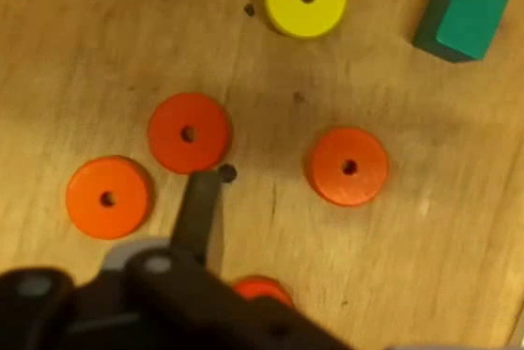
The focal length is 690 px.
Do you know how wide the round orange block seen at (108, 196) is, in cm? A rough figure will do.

4 centimetres

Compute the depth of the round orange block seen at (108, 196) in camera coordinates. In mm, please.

307 millimetres

